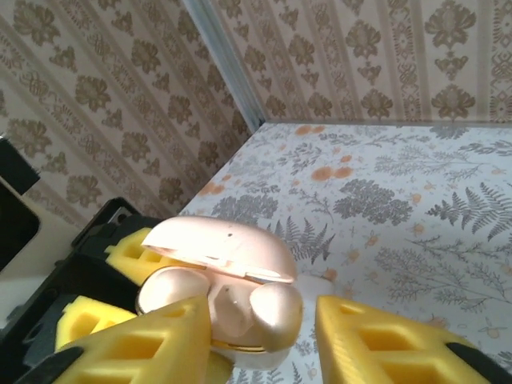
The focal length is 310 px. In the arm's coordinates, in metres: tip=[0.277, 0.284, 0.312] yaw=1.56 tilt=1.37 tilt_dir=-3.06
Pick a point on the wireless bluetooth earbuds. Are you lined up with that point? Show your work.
Wireless bluetooth earbuds: pixel (272, 308)
Going straight down, the gripper lands at: (262, 310)
Error right in the image ≈ 0.006 m
Error up in the image ≈ -0.004 m
Image right, in the arm's axes = (cos(yaw), sin(yaw)) = (cos(1.56), sin(1.56)) = (0.011, 1.000)
Image up, in the arm's axes = (-sin(yaw), cos(yaw)) = (-1.000, 0.011)
Move = error right × image right + error up × image up = 0.006 × (0.011, 1.000) + (-0.004) × (-1.000, 0.011) = (0.004, 0.006) m
Goal = tip + move = (0.277, 0.284) + (0.004, 0.006) = (0.281, 0.290) m
Distance to move = √(0.004² + 0.006²) = 0.007 m
Lined up (within 0.02 m)? 0.007 < 0.02, so yes
